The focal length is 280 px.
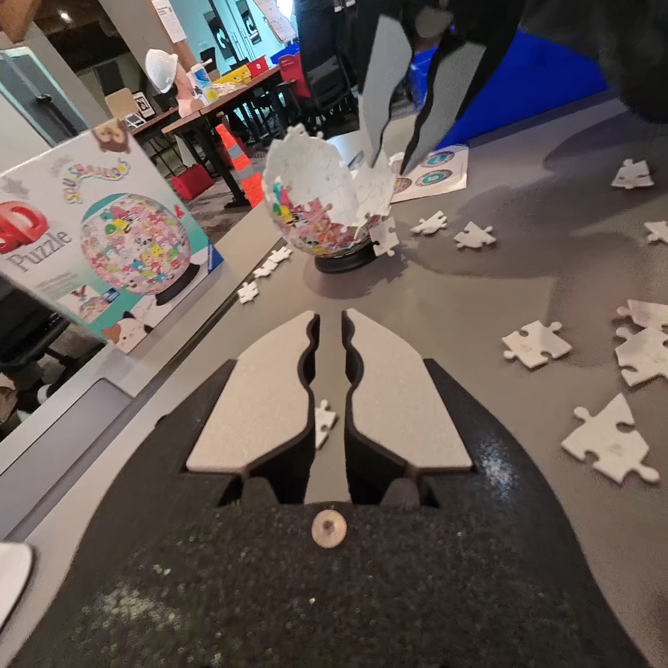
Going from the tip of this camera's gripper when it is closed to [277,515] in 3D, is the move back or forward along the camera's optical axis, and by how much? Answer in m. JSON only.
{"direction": "back", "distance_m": 0.092}

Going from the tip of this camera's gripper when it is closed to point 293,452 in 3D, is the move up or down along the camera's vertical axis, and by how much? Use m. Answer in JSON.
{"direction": "down", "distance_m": 0.038}

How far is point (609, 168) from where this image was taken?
10.17 inches

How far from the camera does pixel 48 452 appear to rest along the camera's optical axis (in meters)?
0.28

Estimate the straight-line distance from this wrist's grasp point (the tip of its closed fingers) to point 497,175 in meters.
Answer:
0.31

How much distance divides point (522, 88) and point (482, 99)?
47mm

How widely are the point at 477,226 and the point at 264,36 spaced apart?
20.926 feet

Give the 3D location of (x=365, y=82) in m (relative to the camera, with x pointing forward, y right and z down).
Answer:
(0.196, 0.022, -0.176)

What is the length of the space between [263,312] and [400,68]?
0.23 metres

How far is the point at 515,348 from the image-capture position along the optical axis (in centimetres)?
17.7

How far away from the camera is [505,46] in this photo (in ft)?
0.57

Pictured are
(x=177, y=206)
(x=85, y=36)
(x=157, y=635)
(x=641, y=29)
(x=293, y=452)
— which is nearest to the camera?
(x=157, y=635)

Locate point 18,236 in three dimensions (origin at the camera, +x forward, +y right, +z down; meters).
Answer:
(0.263, -0.297, -0.091)

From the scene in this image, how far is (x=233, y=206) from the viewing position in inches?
111.32

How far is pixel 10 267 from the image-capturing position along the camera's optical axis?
262mm

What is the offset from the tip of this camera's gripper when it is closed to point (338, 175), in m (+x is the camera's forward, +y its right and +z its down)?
(0.164, 0.006, -0.164)

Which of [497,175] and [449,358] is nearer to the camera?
[449,358]

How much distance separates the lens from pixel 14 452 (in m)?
0.30

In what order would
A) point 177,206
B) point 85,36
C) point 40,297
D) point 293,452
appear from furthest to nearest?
point 85,36 > point 177,206 > point 40,297 > point 293,452

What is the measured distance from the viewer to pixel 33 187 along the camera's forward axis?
0.27m

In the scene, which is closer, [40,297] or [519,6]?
[519,6]

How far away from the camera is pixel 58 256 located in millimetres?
287

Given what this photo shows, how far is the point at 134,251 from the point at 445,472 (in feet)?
1.34

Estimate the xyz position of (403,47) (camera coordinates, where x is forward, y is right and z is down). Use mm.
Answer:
(180, 45, -184)

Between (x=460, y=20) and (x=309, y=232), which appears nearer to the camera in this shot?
(x=460, y=20)

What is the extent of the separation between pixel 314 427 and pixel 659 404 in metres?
0.17

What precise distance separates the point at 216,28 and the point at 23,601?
7000 mm
